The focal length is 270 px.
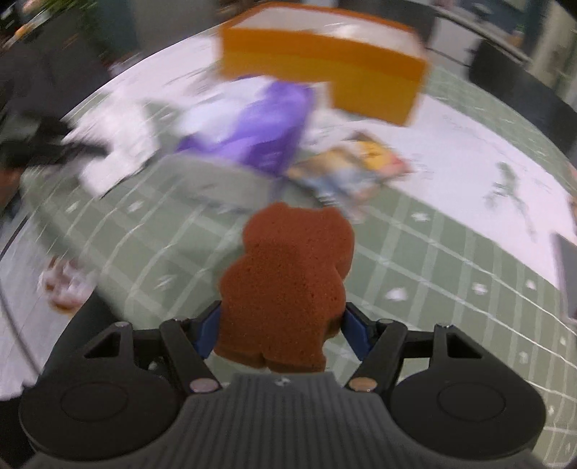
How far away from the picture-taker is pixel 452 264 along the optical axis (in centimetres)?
24.8

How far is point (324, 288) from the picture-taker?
125 mm

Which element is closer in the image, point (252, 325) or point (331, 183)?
point (252, 325)

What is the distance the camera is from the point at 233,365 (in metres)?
0.199

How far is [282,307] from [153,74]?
0.565m

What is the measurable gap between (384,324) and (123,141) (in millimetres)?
323

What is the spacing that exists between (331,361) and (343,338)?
2.2 centimetres

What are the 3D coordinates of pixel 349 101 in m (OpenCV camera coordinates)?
(0.093, -0.203, 0.344)

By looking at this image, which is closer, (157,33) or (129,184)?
(129,184)

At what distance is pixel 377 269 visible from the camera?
0.806 ft

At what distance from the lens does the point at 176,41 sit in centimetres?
190.4

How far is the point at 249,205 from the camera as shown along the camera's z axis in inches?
10.23

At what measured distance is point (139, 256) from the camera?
0.790ft

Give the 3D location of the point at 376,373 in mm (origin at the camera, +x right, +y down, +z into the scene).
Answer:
(23, 33, 60)

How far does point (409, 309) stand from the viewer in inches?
8.91

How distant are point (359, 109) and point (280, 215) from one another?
11.25 inches

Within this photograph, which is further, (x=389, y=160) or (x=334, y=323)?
(x=389, y=160)

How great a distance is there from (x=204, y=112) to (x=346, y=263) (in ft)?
0.565

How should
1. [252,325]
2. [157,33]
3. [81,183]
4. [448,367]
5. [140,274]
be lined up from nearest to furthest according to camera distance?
1. [448,367]
2. [252,325]
3. [140,274]
4. [81,183]
5. [157,33]

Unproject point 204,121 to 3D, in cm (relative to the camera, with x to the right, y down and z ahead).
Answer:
(-6.7, -10.1, 20.2)

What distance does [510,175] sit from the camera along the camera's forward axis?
0.326 m

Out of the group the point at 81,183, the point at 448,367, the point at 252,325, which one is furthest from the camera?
the point at 81,183

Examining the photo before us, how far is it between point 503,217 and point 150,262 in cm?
44.0
